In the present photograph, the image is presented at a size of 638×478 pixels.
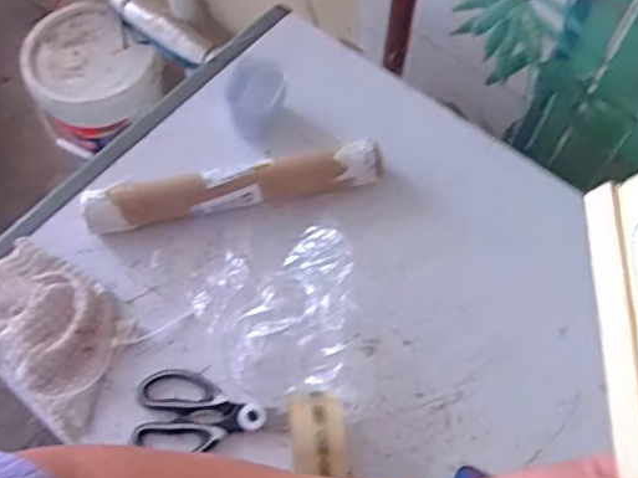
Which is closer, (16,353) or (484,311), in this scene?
(16,353)

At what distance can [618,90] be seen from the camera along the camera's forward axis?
81.4 centimetres

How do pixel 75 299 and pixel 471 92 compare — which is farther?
pixel 471 92

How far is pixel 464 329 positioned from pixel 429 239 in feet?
0.35

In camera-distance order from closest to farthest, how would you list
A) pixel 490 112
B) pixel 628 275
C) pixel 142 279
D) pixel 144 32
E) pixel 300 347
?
pixel 628 275 < pixel 300 347 < pixel 142 279 < pixel 490 112 < pixel 144 32

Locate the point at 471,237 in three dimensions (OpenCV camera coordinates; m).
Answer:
(0.168, -0.001, 0.775)

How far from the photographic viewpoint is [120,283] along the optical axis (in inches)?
28.15

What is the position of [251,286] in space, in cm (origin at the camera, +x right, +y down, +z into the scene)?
(-6.7, 4.7, 69.4)

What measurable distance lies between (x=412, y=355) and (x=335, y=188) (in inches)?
7.79

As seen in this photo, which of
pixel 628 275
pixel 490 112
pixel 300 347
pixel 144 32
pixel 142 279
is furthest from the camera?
pixel 144 32

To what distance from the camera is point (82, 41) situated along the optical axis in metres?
1.44

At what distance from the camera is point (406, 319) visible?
0.72 m

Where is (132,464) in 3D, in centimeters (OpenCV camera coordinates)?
(-10.0, 12.2, 37.1)

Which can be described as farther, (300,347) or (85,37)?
(85,37)

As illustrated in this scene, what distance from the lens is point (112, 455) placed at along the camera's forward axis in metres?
0.37

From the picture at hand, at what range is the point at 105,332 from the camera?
672 mm

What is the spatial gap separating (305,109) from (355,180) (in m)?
0.12

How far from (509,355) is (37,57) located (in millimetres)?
1169

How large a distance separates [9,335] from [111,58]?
3.004 feet

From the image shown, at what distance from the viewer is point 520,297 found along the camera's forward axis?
743mm

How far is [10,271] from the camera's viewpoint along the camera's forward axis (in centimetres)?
69.5

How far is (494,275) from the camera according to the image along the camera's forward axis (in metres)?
0.76

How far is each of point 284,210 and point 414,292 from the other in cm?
16.4
